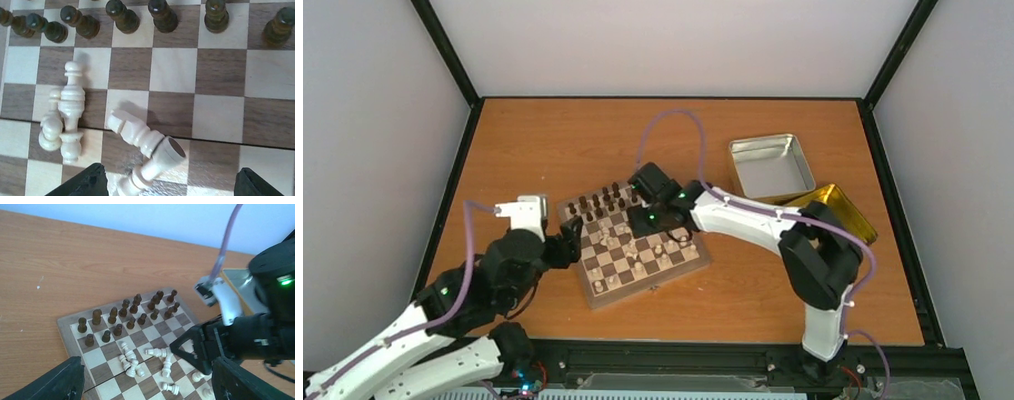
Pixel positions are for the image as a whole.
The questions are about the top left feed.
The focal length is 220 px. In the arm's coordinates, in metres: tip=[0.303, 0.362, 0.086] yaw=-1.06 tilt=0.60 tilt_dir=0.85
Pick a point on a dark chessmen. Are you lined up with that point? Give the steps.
Dark chessmen: at (161, 14)
Going straight down, the gripper lands at: (187, 159)
Gap right in the picture ≈ -0.011 m
Gap up in the picture ≈ 0.084 m
Picture right, in the arm's axes = (cos(yaw), sin(yaw)) = (cos(-1.06), sin(-1.06)) = (0.489, -0.872)
Picture up, in the arm's axes = (-sin(yaw), cos(yaw)) = (0.872, 0.489)
Move = gap right × picture right + gap up × picture up = -0.011 × (0.489, -0.872) + 0.084 × (0.872, 0.489) = (0.068, 0.051) m
Goal = tip + move = (0.303, 0.362) + (0.068, 0.051) = (0.371, 0.413) m
Length of the move = √(0.068² + 0.051²) = 0.085 m
Lined up (within 0.02 m)? 0.085 ≥ 0.02, so no
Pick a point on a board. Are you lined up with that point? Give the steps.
Board: at (227, 117)
Going straight down, the gripper lands at: (187, 159)
Gap right in the picture ≈ 0.023 m
Gap up in the picture ≈ 0.024 m
Picture right, in the arm's axes = (cos(yaw), sin(yaw)) = (cos(-1.06), sin(-1.06)) = (0.489, -0.872)
Picture up, in the arm's axes = (-sin(yaw), cos(yaw)) = (0.872, 0.489)
Move = gap right × picture right + gap up × picture up = 0.023 × (0.489, -0.872) + 0.024 × (0.872, 0.489) = (0.032, -0.008) m
Goal = tip + move = (0.303, 0.362) + (0.032, -0.008) = (0.335, 0.354) m
Length of the move = √(0.032² + (-0.008)²) = 0.033 m
Lined up (within 0.02 m)? 0.033 ≥ 0.02, so no
